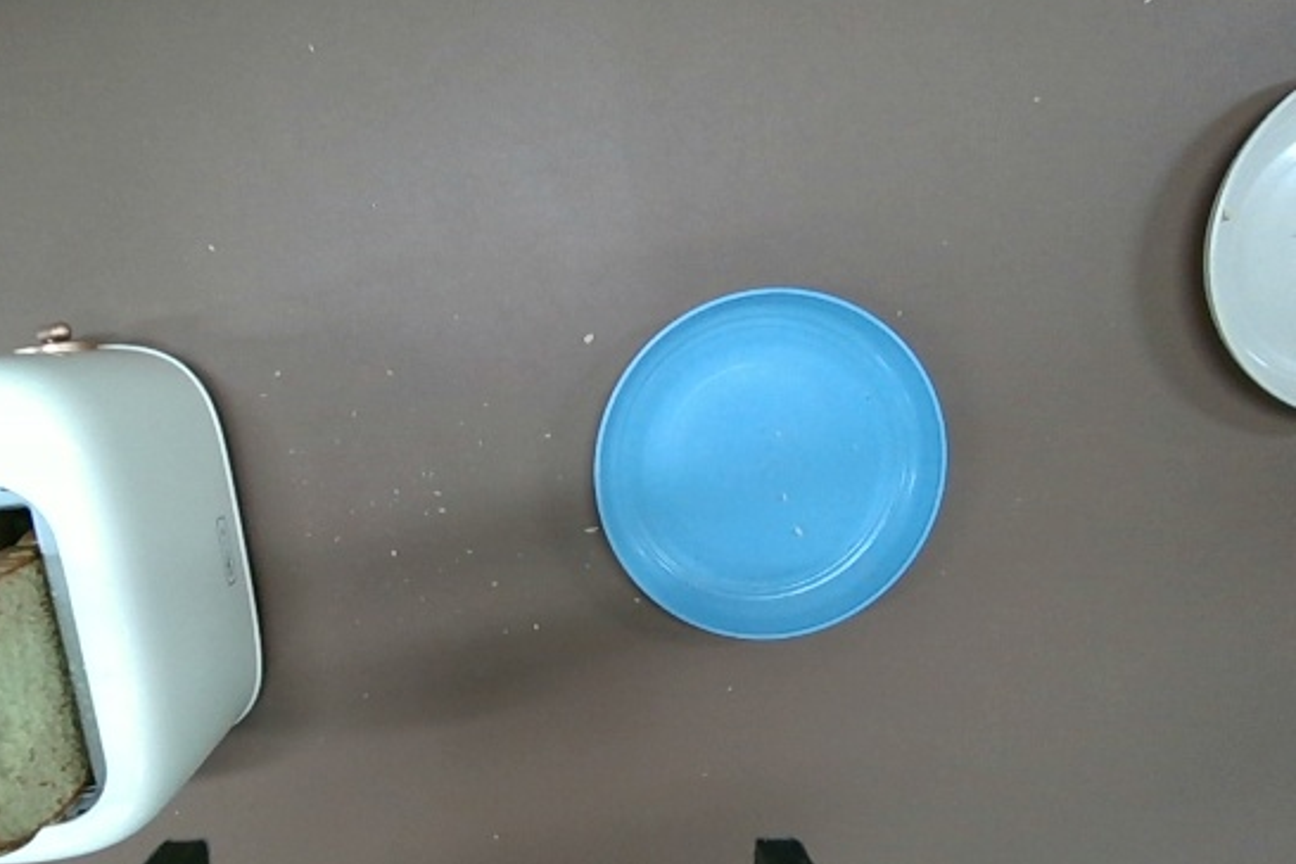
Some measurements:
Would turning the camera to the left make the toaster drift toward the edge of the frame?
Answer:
no
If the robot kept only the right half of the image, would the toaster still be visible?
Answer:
no
